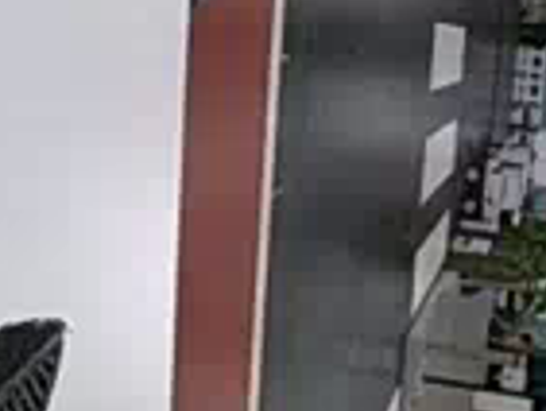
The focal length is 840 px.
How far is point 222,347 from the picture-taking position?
127.34 inches

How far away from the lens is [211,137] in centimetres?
291.0

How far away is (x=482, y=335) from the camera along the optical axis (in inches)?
352.08

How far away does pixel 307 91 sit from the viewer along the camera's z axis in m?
3.613

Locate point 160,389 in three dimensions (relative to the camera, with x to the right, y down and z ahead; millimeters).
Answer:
(-66, 112, 549)

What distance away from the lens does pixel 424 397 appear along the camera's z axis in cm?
736.1

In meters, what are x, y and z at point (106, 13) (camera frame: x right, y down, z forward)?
(-0.082, -0.097, 0.428)

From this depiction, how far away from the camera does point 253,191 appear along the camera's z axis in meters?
3.134

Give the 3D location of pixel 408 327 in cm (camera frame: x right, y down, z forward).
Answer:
(109.9, 96.4, 673.7)

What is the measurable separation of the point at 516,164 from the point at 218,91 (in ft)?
23.785

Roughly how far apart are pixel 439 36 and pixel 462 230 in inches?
123.99

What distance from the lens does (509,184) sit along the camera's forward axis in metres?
9.357

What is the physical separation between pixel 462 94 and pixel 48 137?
26.450 feet

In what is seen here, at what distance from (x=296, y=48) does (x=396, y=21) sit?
186.8 centimetres

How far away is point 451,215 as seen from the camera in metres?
8.344

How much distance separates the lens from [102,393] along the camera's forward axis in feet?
1.589
